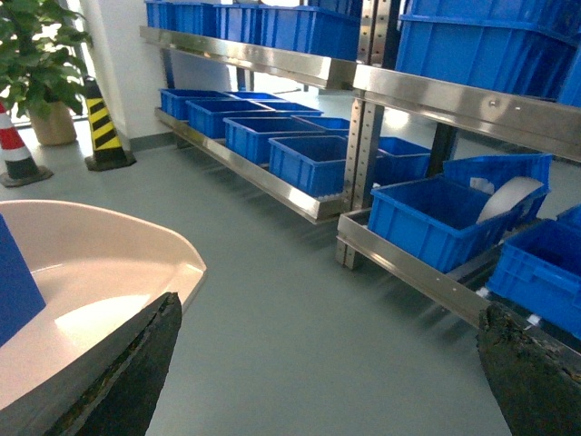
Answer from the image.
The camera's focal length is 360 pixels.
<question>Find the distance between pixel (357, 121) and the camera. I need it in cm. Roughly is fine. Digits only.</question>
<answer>138</answer>
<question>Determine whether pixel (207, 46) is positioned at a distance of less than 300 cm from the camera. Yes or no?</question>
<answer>Yes</answer>
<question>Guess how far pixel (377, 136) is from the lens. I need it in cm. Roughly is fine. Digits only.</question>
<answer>137</answer>
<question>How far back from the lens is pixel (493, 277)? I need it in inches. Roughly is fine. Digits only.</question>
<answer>44</answer>
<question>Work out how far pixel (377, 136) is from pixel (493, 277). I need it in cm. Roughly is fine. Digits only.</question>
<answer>64</answer>
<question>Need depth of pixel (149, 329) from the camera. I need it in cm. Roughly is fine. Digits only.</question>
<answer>8</answer>
